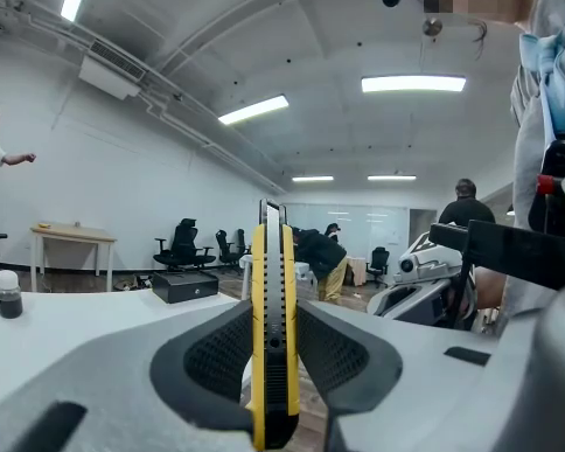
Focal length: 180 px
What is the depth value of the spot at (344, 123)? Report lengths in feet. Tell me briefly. Roughly 10.5 feet.
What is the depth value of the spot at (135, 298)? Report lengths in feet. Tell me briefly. Roughly 1.6 feet.
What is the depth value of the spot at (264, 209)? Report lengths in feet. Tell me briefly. Roughly 0.4 feet.
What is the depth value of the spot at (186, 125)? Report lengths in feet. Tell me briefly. Roughly 8.0 feet.
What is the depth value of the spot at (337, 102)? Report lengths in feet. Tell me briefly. Roughly 8.7 feet.
